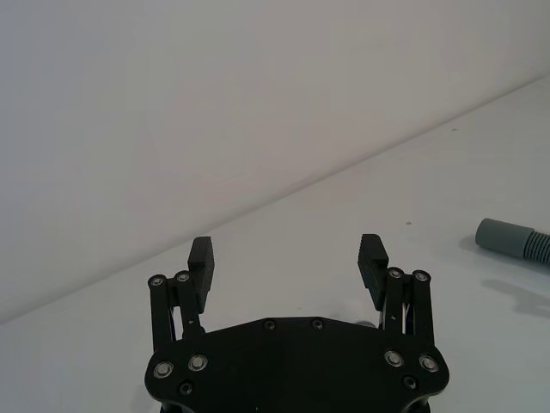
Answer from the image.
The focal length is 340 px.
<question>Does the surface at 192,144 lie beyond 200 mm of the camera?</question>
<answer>Yes</answer>
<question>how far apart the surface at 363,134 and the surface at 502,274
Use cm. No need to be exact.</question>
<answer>26 cm</answer>
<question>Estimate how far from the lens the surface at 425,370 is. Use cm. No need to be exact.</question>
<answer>10 cm</answer>
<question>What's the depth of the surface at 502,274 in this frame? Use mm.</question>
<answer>274 mm</answer>
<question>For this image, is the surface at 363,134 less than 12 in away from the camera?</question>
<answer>No</answer>
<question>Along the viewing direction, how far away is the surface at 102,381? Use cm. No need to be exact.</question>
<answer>23 cm</answer>
